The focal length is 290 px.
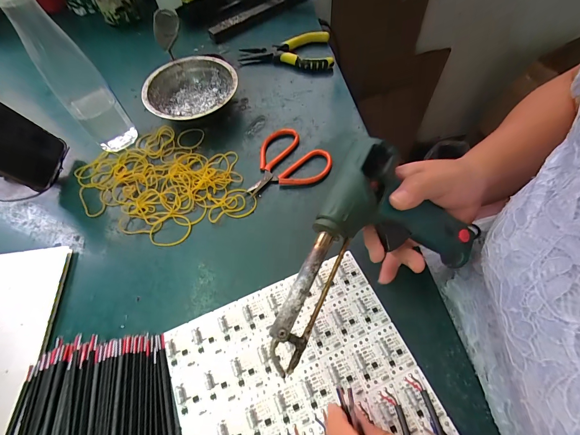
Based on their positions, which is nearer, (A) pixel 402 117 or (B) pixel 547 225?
(B) pixel 547 225

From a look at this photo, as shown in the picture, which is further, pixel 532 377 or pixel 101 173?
pixel 101 173

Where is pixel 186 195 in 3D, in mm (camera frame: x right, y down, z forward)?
(-125, -26, 345)

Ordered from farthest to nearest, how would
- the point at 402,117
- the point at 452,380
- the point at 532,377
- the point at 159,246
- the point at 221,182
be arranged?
the point at 402,117 > the point at 221,182 > the point at 159,246 > the point at 452,380 > the point at 532,377

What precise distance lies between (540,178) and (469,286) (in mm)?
117

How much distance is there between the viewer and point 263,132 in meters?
0.39

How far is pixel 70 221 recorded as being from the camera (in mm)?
340

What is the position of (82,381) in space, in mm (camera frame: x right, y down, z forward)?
(-177, 140, 243)

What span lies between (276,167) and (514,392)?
12.25 inches

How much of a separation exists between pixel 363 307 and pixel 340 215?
11.1 cm

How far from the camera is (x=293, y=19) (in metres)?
0.47

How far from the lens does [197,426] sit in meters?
0.24

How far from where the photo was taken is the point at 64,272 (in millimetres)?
304

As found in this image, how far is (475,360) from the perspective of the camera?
24.4 cm

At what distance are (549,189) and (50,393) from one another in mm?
423

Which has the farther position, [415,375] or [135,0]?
[135,0]

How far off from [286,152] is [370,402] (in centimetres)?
28.2

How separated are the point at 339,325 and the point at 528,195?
0.607ft

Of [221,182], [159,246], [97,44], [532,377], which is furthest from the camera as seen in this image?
[97,44]

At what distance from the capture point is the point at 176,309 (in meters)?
0.29

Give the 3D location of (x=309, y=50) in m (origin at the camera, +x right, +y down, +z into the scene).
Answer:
(0.030, -0.255, 0.436)

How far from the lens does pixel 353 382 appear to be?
0.25 meters

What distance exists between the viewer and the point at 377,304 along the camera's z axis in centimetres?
27.8
